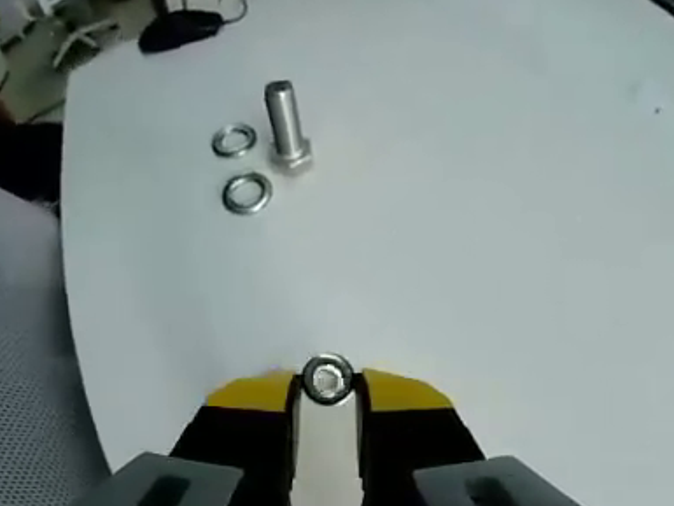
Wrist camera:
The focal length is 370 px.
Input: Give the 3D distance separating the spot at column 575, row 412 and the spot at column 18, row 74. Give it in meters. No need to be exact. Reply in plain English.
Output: Close to 3.51 m.
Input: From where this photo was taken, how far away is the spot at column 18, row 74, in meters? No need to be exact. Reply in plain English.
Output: It's about 1.88 m away.
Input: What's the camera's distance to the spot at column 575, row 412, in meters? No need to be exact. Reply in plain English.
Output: Roughly 0.16 m.
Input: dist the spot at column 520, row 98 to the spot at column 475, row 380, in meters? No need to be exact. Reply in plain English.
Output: Best guess: 0.25 m.
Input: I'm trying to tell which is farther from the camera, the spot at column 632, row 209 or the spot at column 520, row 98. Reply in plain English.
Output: That would be the spot at column 520, row 98.
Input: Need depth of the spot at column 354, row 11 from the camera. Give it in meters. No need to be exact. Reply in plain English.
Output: Approximately 0.38 m.
